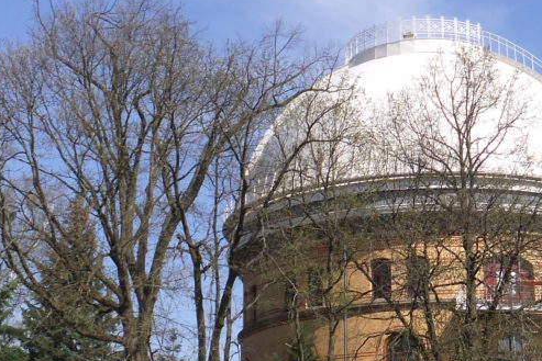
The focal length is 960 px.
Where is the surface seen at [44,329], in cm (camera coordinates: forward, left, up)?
(3613, 832, -555)

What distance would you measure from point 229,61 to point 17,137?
5.47m

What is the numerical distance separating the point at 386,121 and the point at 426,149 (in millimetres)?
4362

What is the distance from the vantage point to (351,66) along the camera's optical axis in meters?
37.2

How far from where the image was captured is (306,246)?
83.5ft

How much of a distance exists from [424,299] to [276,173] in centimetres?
711

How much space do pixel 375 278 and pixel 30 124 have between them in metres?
10.3

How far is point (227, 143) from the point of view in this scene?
24.4 meters

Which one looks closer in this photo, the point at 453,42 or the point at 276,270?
the point at 276,270

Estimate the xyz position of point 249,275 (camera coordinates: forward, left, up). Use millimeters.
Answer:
(35535, 809, -3537)

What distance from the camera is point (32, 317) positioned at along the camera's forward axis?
116 feet

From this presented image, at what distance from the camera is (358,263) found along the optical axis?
2643 centimetres

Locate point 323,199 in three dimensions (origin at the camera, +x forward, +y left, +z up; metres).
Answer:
(26.80, -1.48, -0.52)

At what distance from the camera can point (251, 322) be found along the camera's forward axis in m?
36.0

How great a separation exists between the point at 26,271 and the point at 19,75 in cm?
469

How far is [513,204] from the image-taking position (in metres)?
24.9

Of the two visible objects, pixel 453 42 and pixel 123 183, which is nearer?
pixel 123 183

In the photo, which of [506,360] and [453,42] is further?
[453,42]

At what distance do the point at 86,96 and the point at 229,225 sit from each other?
481 cm

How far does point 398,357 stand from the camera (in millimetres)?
29820

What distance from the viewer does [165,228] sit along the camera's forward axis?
78.9 ft
